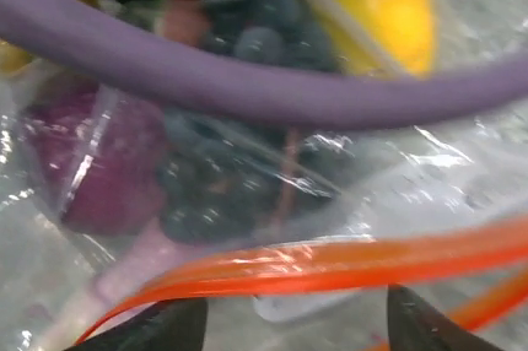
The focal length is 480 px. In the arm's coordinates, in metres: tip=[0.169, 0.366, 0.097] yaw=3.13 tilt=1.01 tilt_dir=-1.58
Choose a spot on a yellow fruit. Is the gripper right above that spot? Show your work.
Yellow fruit: pixel (5, 57)
Where the gripper would land: (294, 295)
Error right in the image ≈ -0.122 m
Error up in the image ≈ 0.098 m
Image right, in the arm's axes = (cos(yaw), sin(yaw)) = (cos(3.13), sin(3.13)) = (-1.000, 0.012)
Image up, in the arm's axes = (-sin(yaw), cos(yaw)) = (-0.012, -1.000)
Move = error right · image right + error up · image up = -0.122 · (-1.000, 0.012) + 0.098 · (-0.012, -1.000) = (0.121, -0.099) m
Target = tip + move = (0.169, 0.366) + (0.121, -0.099) = (0.290, 0.267) m
Length of the move = √(0.121² + (-0.099)²) = 0.156 m
Lined up (within 0.02 m)? 0.156 ≥ 0.02, so no
